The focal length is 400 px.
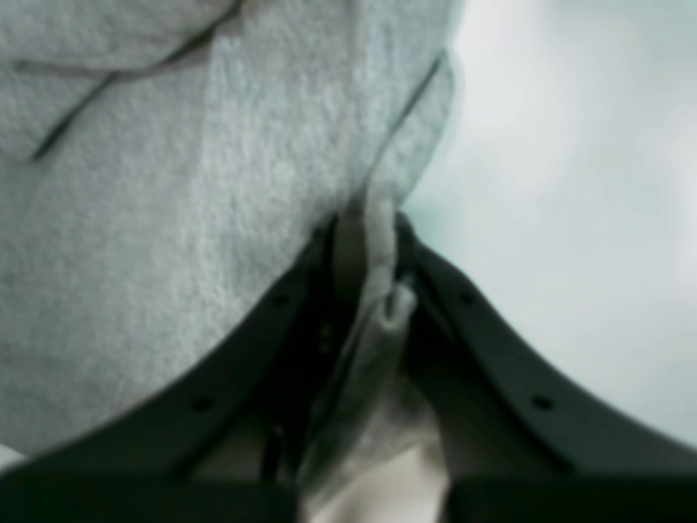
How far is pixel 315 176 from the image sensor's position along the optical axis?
12.1cm

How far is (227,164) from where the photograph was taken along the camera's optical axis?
0.131m

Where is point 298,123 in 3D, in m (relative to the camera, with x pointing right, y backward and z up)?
(-0.015, -0.123, 0.042)

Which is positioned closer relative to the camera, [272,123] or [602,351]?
[602,351]

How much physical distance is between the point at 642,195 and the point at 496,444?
2.58 inches

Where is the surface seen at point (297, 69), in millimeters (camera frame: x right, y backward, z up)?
(-15, -122, 58)

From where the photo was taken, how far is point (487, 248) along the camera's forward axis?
0.101 meters

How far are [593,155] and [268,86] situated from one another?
0.309 feet

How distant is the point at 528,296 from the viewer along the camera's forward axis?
9.8 cm

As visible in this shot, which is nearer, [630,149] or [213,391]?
[213,391]

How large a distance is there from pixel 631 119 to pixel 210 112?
4.69 inches

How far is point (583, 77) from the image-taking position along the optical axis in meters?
0.089

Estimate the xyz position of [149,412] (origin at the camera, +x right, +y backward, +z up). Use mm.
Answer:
(-28, -59, -22)

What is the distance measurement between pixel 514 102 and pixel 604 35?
23mm

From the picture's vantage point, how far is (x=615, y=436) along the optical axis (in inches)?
1.98

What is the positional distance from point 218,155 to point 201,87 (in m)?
0.026

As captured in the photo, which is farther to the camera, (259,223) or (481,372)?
(259,223)

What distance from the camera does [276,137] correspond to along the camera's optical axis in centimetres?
12.5

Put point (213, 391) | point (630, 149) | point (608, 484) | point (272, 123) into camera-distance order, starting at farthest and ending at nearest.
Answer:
point (272, 123) → point (630, 149) → point (213, 391) → point (608, 484)

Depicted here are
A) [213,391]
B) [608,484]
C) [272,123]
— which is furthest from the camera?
[272,123]

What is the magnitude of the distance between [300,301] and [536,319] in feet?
0.193

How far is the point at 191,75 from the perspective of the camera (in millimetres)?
139

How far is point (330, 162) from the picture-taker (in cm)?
11.8
